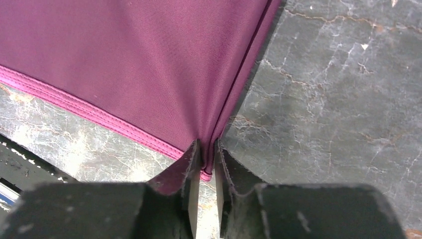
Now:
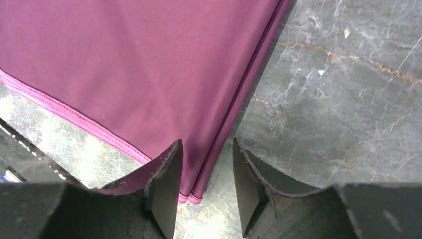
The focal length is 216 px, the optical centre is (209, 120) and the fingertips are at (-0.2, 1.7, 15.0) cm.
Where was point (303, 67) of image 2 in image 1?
[345, 42]
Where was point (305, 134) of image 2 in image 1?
[347, 114]
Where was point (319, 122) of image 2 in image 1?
[361, 101]
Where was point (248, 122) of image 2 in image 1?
[283, 107]
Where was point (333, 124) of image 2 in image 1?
[377, 101]
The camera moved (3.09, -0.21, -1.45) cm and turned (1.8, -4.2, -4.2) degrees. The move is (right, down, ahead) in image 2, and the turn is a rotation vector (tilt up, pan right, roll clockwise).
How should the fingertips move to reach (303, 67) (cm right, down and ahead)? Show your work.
Match in image 1: (345, 42)
Lens distortion: small
Without the rotation = (345, 42) rotated by (-1.8, 4.2, 4.2) degrees = (372, 57)
Parallax in x = 372 − 303 = 69 px
Pixels from centre = 372 − 209 = 163 px
Depth = (focal length × move right − pixels from centre × move ahead) / parallax = (216 × 3.09 − 163 × (-1.45)) / 69 = (667.44 − (-236.35)) / 69 = 903.79 / 69 = 13.1 cm
Right of the camera = (x − centre x) × depth / focal length = (303 − 209) × 13.1 / 216 = 5.7 cm
Down from the camera = (y − centre y) × depth / focal length = (67 − 120) × 13.1 / 216 = -3.2 cm
From the fingertips = (right, down, depth) − fingertips = (5.7, -3.2, 13.1) − (-0.2, 1.7, 15.0) = (5.9, -4.9, -1.9) cm
Would closing now pinch that exact spot? no
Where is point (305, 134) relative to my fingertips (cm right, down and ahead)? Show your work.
Match in image 1: (347, 114)
Lens distortion: small
Without the rotation = (347, 114) rotated by (-1.8, 4.2, 4.2) degrees = (370, 132)
Parallax in x = 370 − 305 = 65 px
Pixels from centre = 370 − 209 = 161 px
Depth = (focal length × move right − pixels from centre × move ahead) / parallax = (216 × 3.09 − 161 × (-1.45)) / 65 = (667.44 − (-233.45)) / 65 = 900.89 / 65 = 13.9 cm
Right of the camera = (x − centre x) × depth / focal length = (305 − 209) × 13.9 / 216 = 6.2 cm
Down from the camera = (y − centre y) × depth / focal length = (134 − 120) × 13.9 / 216 = 0.9 cm
From the fingertips = (right, down, depth) − fingertips = (6.2, 0.9, 13.9) − (-0.2, 1.7, 15.0) = (6.4, -0.8, -1.1) cm
Would closing now pinch that exact spot? no
